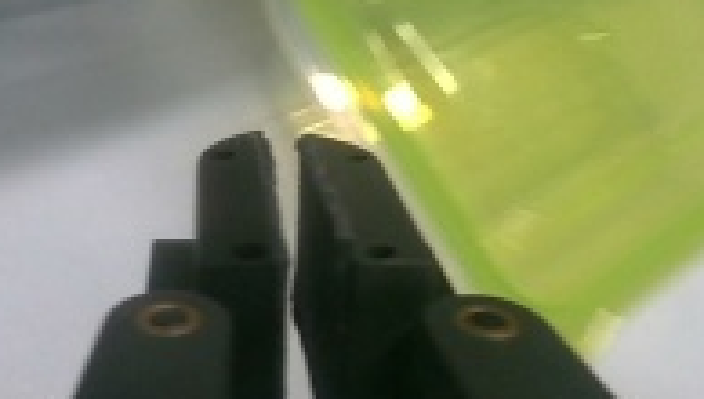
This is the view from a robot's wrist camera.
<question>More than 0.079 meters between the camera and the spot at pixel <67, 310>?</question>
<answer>yes</answer>
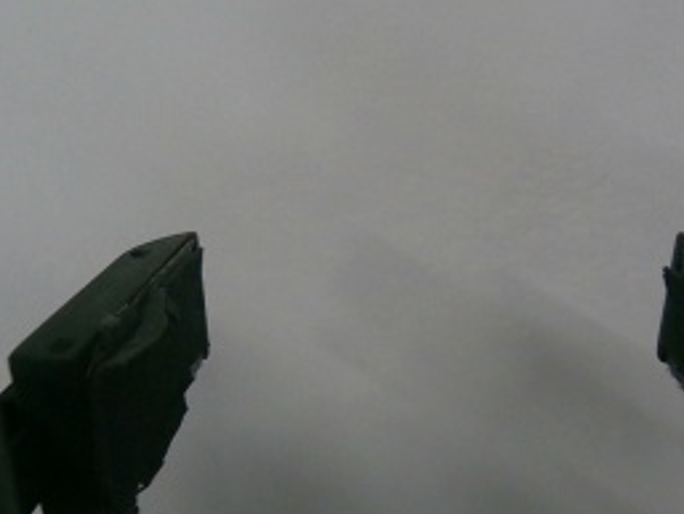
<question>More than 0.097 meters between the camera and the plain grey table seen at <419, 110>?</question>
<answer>yes</answer>
